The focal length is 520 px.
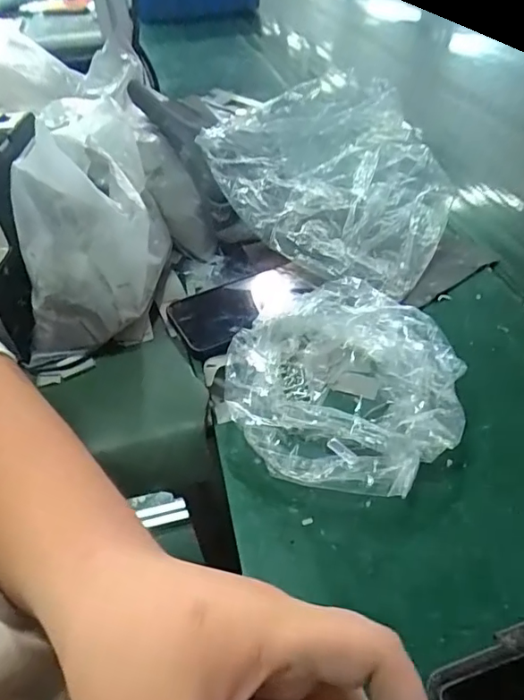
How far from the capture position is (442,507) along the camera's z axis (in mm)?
318

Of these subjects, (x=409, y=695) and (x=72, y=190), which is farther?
(x=72, y=190)

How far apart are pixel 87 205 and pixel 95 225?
1.6cm

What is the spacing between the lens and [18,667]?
0.210 meters

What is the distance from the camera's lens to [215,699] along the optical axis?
0.539ft

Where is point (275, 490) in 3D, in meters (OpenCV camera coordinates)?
(0.009, 0.091, 0.335)

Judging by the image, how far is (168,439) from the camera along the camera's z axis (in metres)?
0.377

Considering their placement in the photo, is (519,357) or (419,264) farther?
(419,264)

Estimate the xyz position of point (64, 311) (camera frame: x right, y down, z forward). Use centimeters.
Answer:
(-15.5, -3.0, 40.5)

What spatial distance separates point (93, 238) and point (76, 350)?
9.2 cm

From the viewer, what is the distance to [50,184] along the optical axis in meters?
0.392

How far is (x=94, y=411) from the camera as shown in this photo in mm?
384

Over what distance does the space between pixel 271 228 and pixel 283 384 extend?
0.608 ft

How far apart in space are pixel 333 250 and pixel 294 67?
2.655 ft

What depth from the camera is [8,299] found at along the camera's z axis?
0.416 metres

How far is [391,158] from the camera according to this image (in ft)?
1.774

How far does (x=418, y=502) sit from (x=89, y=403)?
9.55 inches

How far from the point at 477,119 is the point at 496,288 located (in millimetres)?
496

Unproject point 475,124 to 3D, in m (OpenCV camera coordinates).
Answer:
(0.350, -0.369, 0.846)

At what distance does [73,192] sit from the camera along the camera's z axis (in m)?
0.394

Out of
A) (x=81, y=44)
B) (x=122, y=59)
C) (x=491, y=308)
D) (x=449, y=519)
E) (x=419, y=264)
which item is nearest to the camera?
(x=449, y=519)

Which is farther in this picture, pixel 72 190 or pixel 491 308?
pixel 491 308

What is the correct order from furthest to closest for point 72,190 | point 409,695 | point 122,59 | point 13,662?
point 122,59, point 72,190, point 13,662, point 409,695
